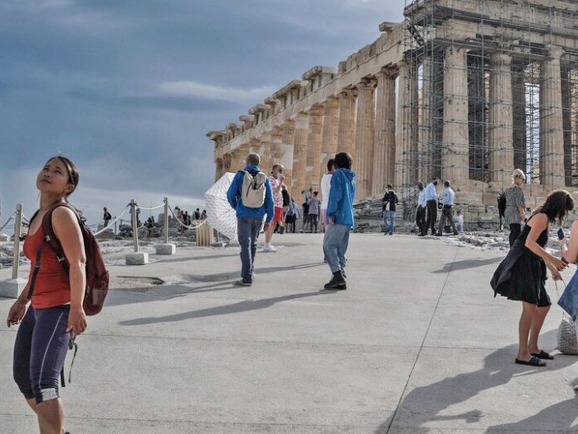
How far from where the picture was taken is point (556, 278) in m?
5.95

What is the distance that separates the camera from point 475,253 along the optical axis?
14597 mm

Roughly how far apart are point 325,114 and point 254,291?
1376 inches

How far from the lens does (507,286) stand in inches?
240

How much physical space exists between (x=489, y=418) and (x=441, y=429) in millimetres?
403

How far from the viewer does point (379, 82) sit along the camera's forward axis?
3685 centimetres

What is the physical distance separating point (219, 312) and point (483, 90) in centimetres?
2941

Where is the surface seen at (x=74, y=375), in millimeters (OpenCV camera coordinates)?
(-1558, 1159, 5679)

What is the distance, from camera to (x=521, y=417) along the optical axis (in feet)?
15.7

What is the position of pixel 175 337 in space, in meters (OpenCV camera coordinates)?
(-1.00, 1.06, 6.83)

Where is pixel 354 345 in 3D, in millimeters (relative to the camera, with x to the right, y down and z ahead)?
(576, 1122, 6620)

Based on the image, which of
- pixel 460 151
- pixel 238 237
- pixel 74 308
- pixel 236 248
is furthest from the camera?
pixel 460 151

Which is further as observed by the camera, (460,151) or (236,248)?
(460,151)

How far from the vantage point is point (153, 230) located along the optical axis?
42.6 metres

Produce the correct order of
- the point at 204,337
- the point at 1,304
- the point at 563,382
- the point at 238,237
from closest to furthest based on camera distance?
the point at 563,382 < the point at 204,337 < the point at 1,304 < the point at 238,237

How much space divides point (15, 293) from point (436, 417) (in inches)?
236

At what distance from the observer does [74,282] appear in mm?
3852

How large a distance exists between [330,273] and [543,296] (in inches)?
219

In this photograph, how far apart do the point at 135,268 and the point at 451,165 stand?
70.4ft

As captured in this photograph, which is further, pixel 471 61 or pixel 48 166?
pixel 471 61

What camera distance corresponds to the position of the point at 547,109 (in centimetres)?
3398

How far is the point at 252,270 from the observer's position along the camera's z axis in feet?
34.1

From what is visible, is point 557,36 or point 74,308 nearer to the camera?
point 74,308
